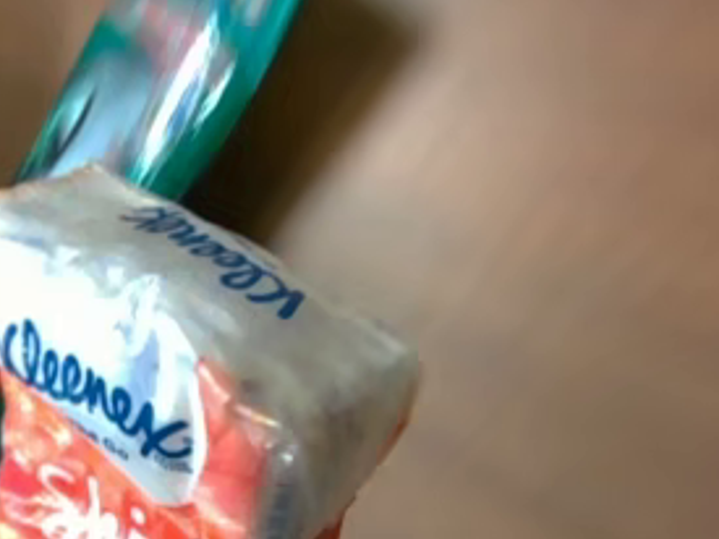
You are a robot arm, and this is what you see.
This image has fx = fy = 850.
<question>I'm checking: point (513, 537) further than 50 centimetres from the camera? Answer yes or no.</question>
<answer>no</answer>
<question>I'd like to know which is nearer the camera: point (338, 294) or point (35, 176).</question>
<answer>point (338, 294)</answer>
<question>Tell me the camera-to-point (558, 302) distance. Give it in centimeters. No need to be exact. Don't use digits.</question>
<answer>twenty-eight centimetres</answer>
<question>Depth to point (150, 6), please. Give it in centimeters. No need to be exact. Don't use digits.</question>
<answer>thirty-four centimetres</answer>
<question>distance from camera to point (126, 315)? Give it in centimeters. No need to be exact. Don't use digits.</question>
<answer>nine centimetres</answer>
